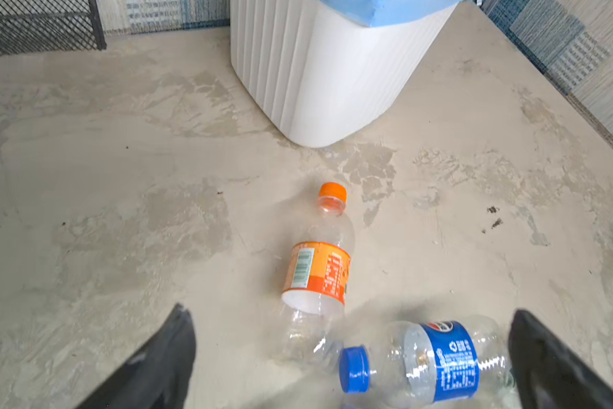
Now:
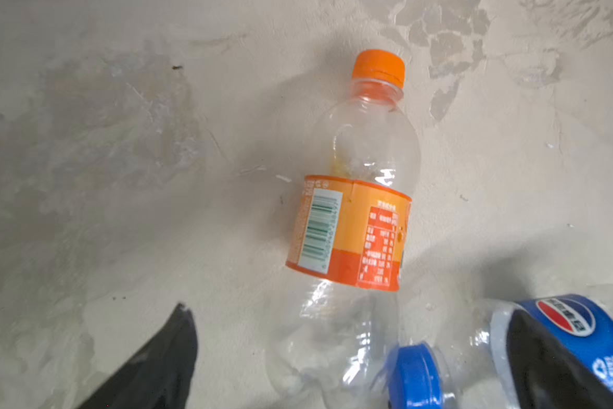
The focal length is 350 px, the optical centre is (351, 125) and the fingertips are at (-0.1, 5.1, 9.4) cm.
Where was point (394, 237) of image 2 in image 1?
[341, 273]
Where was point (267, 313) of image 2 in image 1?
[267, 339]
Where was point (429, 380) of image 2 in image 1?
[362, 362]
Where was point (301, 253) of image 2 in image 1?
[292, 281]
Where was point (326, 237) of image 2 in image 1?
[306, 270]
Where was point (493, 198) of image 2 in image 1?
[403, 273]
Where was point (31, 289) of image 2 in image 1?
[126, 318]
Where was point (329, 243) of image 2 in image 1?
[307, 273]
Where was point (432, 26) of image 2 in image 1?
[363, 173]
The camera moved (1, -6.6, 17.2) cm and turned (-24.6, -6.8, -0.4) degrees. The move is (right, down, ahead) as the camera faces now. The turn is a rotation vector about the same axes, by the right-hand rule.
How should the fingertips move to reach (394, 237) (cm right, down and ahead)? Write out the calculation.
Match in image 1: (341, 273)
Lens distortion: small, but non-square pixels can throw off triangulation
Depth by eye ≈ 15.9 cm
Right of the camera ≈ 2.0 cm
Down from the camera ≈ 4.8 cm
Offset = (right, down, depth) - fingertips = (2.0, 4.8, 15.9) - (-0.1, 5.1, 9.4) = (2.1, -0.3, 6.5) cm
Is that point where the fingertips would close? no
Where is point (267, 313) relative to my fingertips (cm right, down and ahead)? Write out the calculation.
Match in image 1: (267, 339)
Lens distortion: small
With the camera's turn undone = (267, 339) rotated by (24.6, 6.8, 0.4) degrees = (318, 164)
Shift in y = 164 - 313 = -149 px
Pixels from centre = 164 - 125 = 39 px
Depth = (focal length · move down - pixels from centre · move ahead) / shift = (350 · (-6.6) - 39 · 17.2) / (-149) = (-2310 - 670.8) / (-149) = -2980.8 / (-149) = 20.0 cm
Right of the camera ≈ -4.8 cm
Down from the camera ≈ 10.0 cm
Offset = (right, down, depth) - fingertips = (-4.8, 10.0, 20.0) - (-0.1, 5.1, 9.4) = (-4.7, 4.9, 10.6) cm
Is that point where the fingertips would close? no
